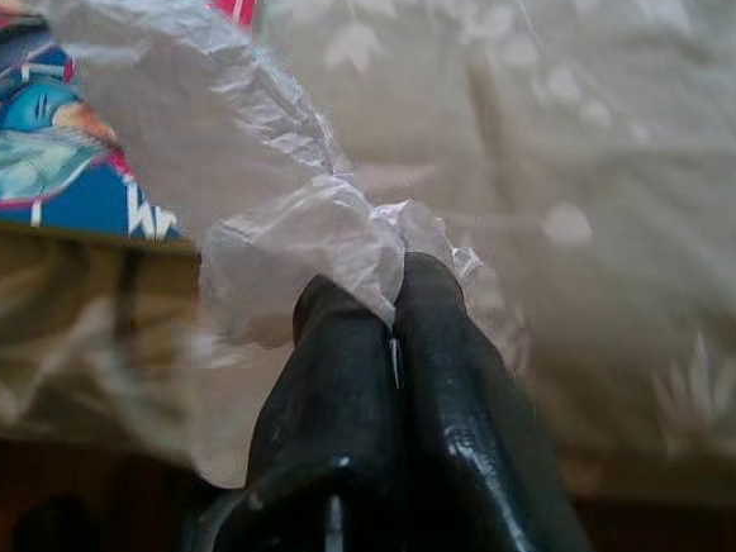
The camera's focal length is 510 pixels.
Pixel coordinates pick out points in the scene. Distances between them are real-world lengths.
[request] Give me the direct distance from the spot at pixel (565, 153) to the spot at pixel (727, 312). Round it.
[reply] 11 centimetres
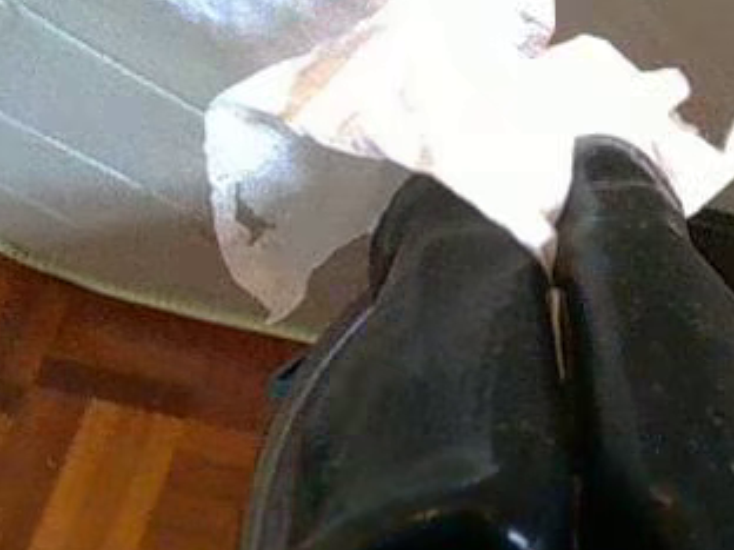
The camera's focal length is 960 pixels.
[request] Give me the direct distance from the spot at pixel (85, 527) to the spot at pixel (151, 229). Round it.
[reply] 26 centimetres
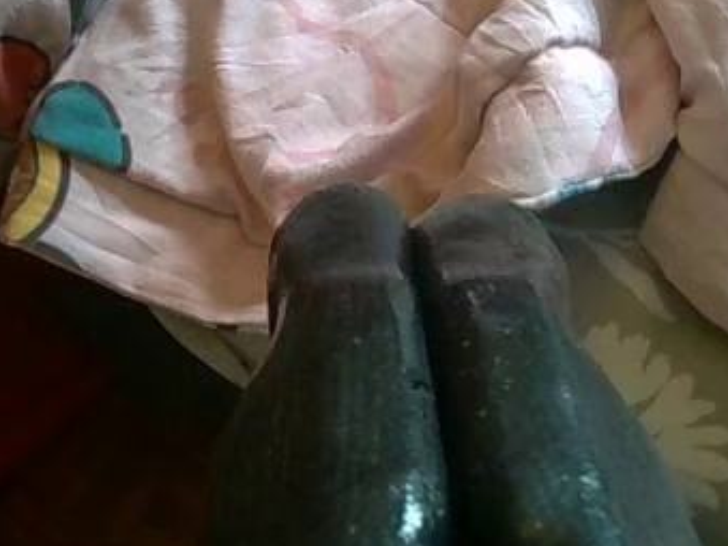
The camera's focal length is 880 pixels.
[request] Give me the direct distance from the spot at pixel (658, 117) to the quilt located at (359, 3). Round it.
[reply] 16 centimetres
